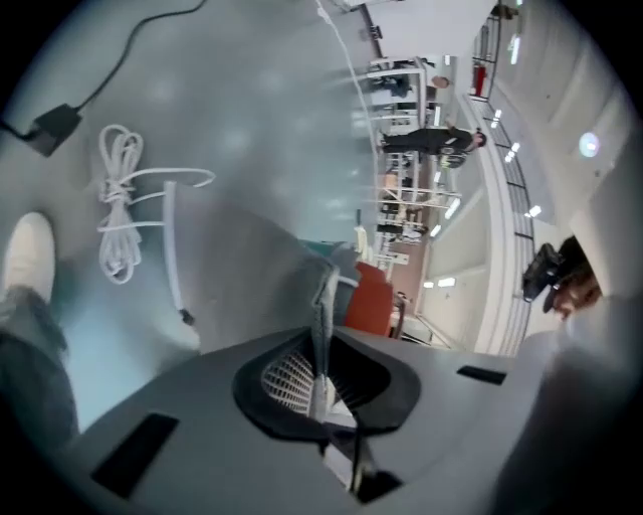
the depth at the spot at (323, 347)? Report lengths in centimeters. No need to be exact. 9 cm.
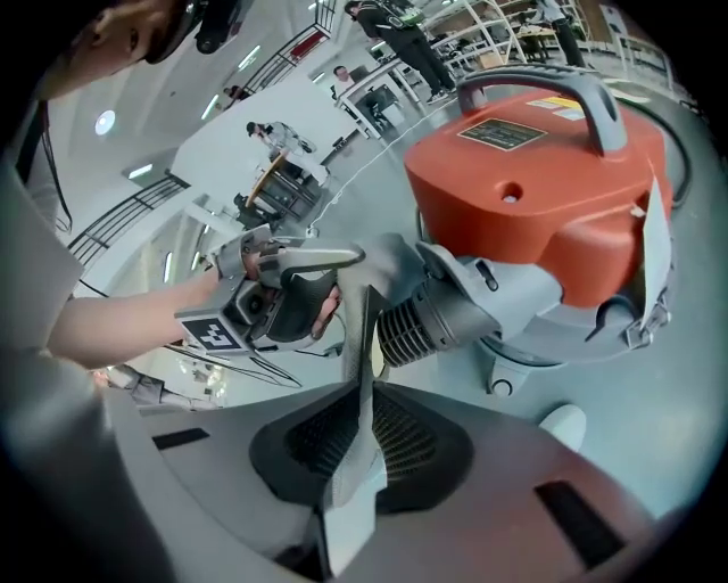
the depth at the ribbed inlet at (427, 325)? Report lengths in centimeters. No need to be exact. 11 cm.
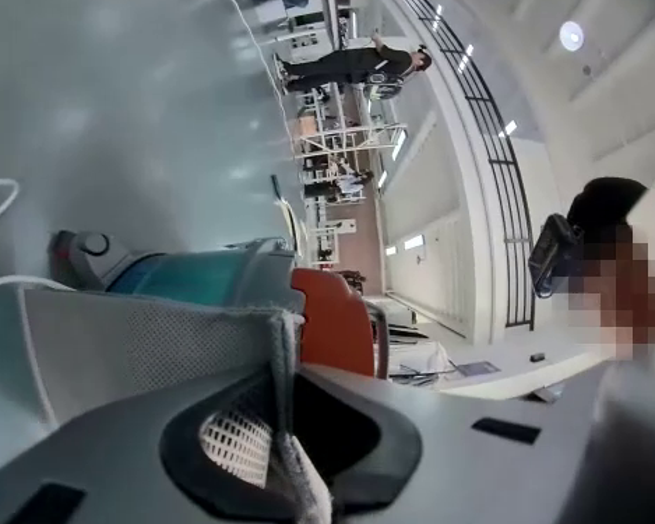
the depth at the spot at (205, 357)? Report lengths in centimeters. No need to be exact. 9 cm.
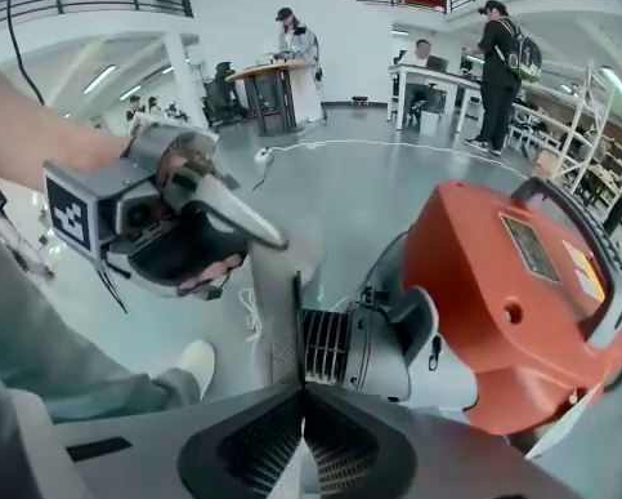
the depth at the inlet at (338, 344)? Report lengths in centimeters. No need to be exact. 10 cm.
